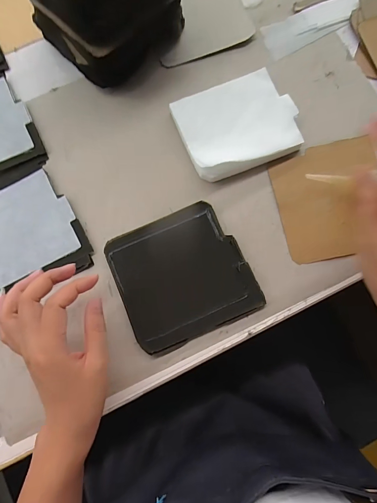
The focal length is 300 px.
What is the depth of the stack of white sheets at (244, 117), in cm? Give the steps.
Edge pixels: (184, 146), (295, 105)
Real span: about 14.0 cm
Apparent span = sqrt((295 - 184)^2 + (146 - 105)^2) = 118 px
Distance = focal length * real span / apparent span = 300 * 14.0 / 118 = 35.6 cm
